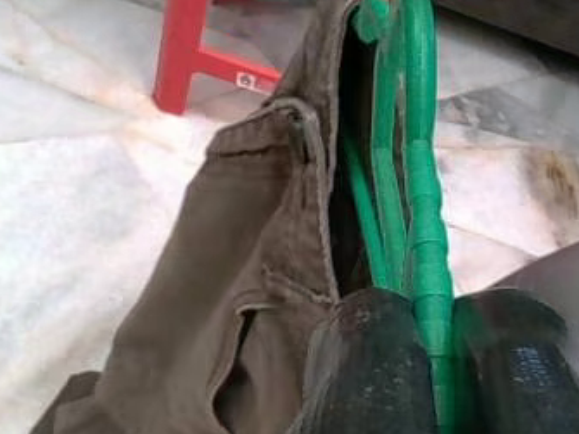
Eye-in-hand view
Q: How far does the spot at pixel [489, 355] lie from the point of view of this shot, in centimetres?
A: ~7.0 cm.
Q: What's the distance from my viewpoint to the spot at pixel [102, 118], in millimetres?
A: ~1122 mm.
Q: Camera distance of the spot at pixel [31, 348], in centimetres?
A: ~87.0 cm.
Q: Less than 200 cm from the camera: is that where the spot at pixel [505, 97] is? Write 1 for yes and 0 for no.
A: 1
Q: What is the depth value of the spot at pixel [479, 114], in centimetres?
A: ~124.1 cm.
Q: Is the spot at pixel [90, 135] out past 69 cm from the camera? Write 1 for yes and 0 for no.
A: 1
